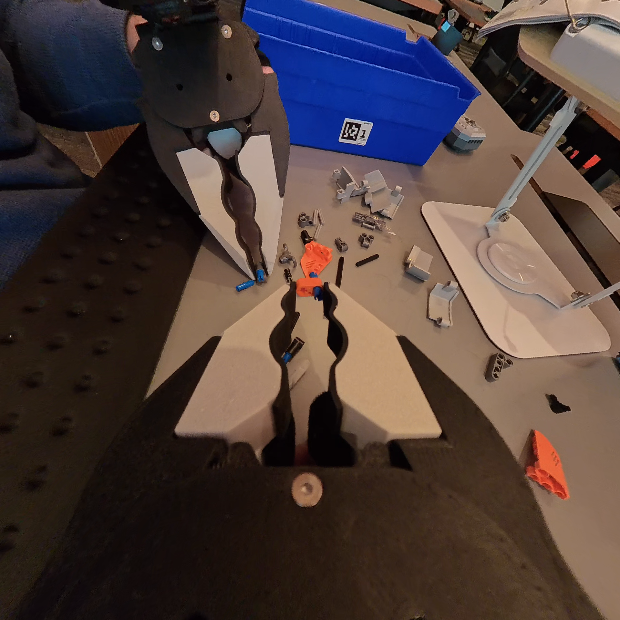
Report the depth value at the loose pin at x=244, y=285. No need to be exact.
Approximately 218 mm.
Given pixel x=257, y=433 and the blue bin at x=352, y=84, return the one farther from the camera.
The blue bin at x=352, y=84.
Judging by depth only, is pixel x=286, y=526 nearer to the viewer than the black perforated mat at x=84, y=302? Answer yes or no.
Yes.
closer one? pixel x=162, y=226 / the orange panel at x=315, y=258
Pixel x=162, y=226.
